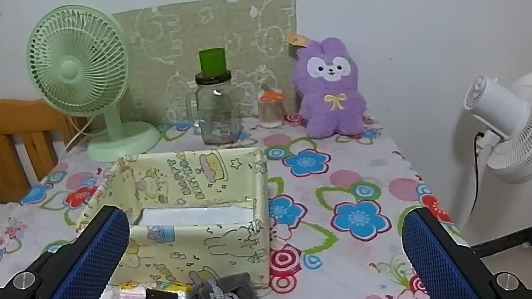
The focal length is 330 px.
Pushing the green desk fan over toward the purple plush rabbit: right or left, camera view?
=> right
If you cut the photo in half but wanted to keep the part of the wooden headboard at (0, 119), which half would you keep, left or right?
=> left
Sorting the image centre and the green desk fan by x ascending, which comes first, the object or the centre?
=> the object
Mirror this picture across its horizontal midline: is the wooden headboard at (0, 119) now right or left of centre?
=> left
